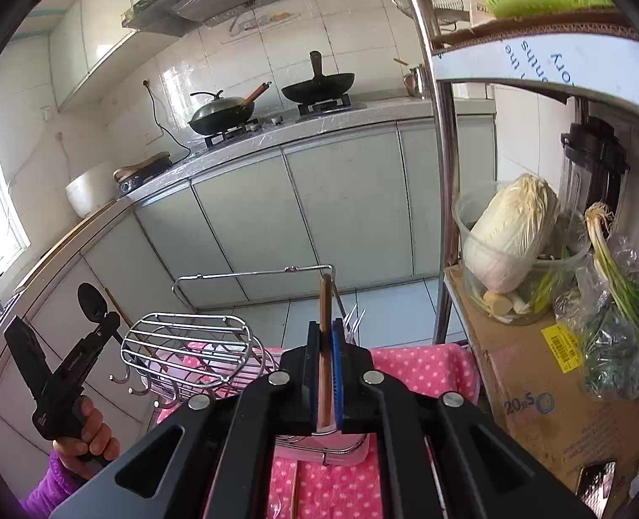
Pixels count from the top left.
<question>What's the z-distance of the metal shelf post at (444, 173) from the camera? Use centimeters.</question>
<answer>38.1 centimeters.</answer>
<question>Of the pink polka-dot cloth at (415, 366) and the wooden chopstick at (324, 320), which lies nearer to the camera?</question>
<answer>The wooden chopstick.</answer>
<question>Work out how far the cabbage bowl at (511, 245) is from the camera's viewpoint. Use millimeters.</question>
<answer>280 millimeters.</answer>
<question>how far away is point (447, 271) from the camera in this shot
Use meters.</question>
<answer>0.464 meters.</answer>
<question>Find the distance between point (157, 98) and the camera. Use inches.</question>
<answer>44.5 inches.</answer>
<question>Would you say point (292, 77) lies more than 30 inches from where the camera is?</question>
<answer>Yes.</answer>
